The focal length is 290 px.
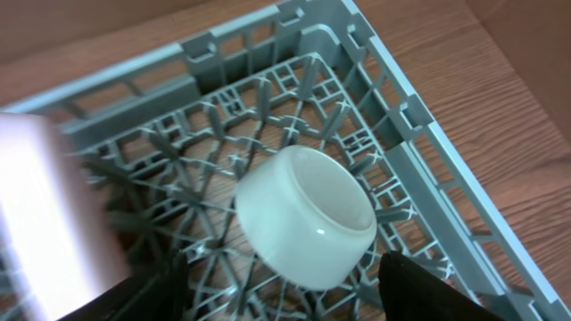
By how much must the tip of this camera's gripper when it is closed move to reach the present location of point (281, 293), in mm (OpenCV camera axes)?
(-1, 95, 184)

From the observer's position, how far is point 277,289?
0.282 m

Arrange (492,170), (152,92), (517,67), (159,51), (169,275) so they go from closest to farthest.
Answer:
(169,275)
(159,51)
(152,92)
(492,170)
(517,67)

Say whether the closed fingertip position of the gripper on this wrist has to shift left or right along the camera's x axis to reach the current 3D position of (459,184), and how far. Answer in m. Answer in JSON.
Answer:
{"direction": "right", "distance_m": 0.146}

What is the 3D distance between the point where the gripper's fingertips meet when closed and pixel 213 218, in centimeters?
21.8

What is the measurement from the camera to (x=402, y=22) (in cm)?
39.8

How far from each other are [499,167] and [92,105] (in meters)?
0.453

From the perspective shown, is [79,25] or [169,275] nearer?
[169,275]

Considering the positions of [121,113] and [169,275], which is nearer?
[169,275]

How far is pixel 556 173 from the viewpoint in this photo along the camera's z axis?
0.353m

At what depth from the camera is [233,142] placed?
1.050ft

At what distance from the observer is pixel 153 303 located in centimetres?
7.1

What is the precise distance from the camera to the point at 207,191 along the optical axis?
0.307 meters

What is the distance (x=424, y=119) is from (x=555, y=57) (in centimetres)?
24.6

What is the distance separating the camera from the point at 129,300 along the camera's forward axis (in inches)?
2.42

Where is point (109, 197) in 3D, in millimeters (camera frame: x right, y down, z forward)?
(-174, 38, 288)

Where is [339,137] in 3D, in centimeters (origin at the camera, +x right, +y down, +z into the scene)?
(6.3, -2.4, 32.2)

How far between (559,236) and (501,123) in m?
0.145

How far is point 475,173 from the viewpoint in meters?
0.346

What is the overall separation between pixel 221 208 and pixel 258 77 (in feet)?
0.500

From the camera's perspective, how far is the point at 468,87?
378 mm

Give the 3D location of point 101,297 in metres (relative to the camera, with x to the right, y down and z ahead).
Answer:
(-0.039, 0.030, 0.062)

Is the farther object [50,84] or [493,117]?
[493,117]

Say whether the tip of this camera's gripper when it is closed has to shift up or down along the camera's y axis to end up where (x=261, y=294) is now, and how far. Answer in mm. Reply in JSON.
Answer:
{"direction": "down", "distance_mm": 96}

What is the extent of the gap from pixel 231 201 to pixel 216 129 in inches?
3.02

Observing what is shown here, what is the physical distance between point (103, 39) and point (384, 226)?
0.403 meters

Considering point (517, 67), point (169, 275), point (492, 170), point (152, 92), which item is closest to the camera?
point (169, 275)
